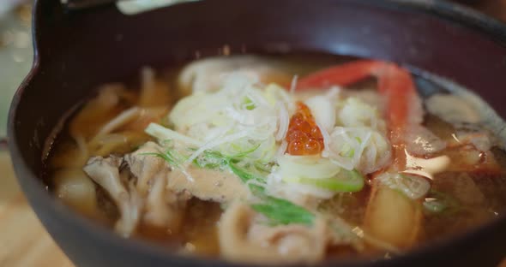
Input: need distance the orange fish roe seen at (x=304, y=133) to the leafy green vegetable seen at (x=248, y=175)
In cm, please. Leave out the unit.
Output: 2.5
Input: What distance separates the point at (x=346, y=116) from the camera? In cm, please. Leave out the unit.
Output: 28.5
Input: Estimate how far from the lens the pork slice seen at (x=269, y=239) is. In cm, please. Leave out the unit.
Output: 22.6
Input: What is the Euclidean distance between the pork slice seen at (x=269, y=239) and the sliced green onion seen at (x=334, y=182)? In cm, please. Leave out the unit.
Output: 3.7
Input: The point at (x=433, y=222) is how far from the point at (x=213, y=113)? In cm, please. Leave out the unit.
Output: 8.9
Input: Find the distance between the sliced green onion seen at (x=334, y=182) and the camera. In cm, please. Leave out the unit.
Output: 25.2
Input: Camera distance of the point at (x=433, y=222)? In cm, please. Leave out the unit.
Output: 25.3
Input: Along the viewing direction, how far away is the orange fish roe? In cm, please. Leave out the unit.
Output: 26.4
